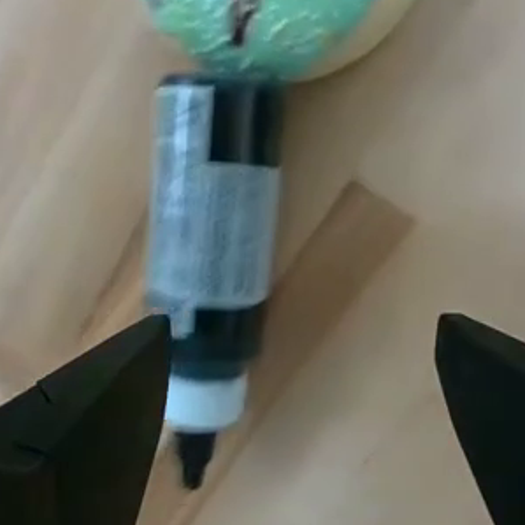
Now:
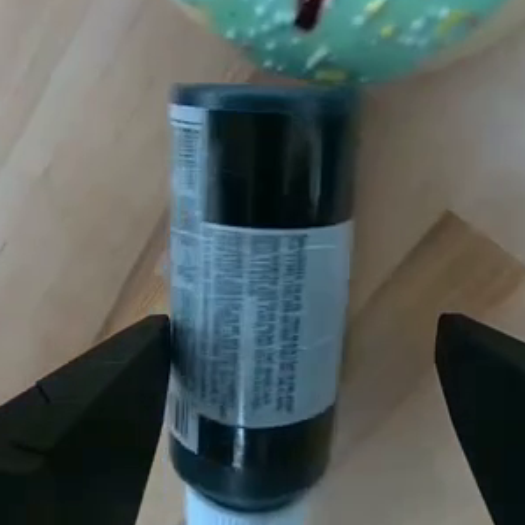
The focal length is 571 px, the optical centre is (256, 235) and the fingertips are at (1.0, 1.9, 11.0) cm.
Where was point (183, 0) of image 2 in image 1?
[164, 33]
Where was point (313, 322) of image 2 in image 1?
[258, 227]
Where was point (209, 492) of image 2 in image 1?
[184, 367]
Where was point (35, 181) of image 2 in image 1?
[66, 172]
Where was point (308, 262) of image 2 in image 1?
[252, 190]
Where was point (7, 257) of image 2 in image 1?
[45, 226]
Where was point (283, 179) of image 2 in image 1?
[232, 135]
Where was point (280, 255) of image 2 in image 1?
[234, 184]
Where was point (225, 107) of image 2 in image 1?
[195, 85]
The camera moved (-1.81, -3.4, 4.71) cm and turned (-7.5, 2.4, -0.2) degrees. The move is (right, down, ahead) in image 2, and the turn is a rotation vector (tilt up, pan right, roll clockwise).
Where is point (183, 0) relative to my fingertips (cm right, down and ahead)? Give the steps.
In image 1: (164, 33)
Lens distortion: small
Corrected for the turn = (164, 33) rotated by (7.5, -2.4, 0.2) degrees = (134, -58)
Parallax in y = -58 - 0 = -58 px
Pixels from centre = -58 - 235 = -293 px
Depth = (focal length * move down - pixels from centre * move ahead) / parallax = (571 * (-3.4) - (-293) * 4.71) / (-58) = (-1941.4 - (-1380.03)) / (-58) = -561.37 / (-58) = 9.7 cm
Right of the camera = (x - centre x) * depth / focal length = (183 - 256) * 9.7 / 571 = -1.2 cm
Down from the camera = (y - centre y) * depth / focal length = (0 - 235) * 9.7 / 571 = -4.0 cm
Offset = (right, down, depth) - fingertips = (-1.2, -4.0, 9.7) - (1.0, 1.9, 11.0) = (-2.2, -5.9, -1.3) cm
Between the fingers? no
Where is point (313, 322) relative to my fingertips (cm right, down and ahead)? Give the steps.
In image 1: (258, 227)
Lens distortion: small
Corrected for the turn = (258, 227) rotated by (7.5, -2.4, 0.2) degrees = (234, 152)
Parallax in y = 152 - 322 = -170 px
Pixels from centre = 152 - 235 = -83 px
Depth = (focal length * move down - pixels from centre * move ahead) / parallax = (571 * (-3.4) - (-83) * 4.71) / (-170) = (-1941.4 - (-390.93)) / (-170) = -1550.47 / (-170) = 9.1 cm
Right of the camera = (x - centre x) * depth / focal length = (313 - 256) * 9.1 / 571 = 0.9 cm
Down from the camera = (y - centre y) * depth / focal length = (322 - 235) * 9.1 / 571 = 1.4 cm
Offset = (right, down, depth) - fingertips = (0.9, 1.4, 9.1) - (1.0, 1.9, 11.0) = (-0.1, -0.5, -1.9) cm
Between the fingers? maybe
